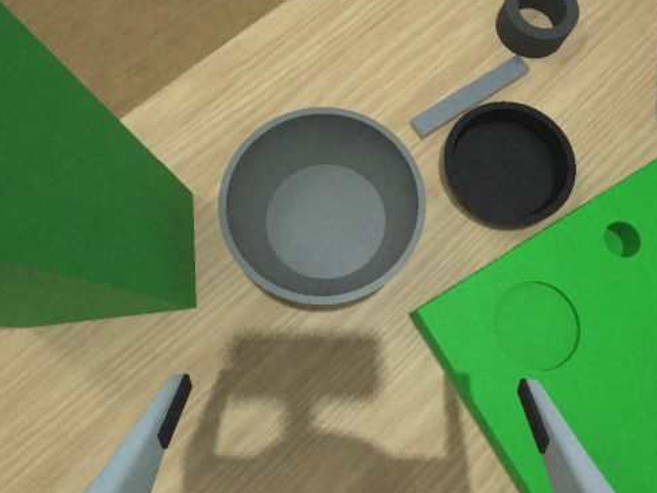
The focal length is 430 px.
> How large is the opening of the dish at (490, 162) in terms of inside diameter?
70 millimetres.
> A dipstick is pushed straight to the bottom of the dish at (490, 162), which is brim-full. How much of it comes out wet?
11 millimetres.
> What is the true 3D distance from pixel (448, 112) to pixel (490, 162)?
41 millimetres.
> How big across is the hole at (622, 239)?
21 millimetres.
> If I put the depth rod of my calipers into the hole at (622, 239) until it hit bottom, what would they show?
15 millimetres.
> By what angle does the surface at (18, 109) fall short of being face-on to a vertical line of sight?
90 deg.
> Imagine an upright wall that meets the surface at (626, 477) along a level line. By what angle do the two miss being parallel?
90 deg.
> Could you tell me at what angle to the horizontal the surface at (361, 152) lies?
62 deg.
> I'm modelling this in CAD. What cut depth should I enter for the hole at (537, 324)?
4 millimetres.
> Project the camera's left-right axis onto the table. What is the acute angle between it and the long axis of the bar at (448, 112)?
33 deg.
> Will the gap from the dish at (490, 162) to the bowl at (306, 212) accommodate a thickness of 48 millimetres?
Nope.
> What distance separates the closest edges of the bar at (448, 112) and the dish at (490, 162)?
6 millimetres.
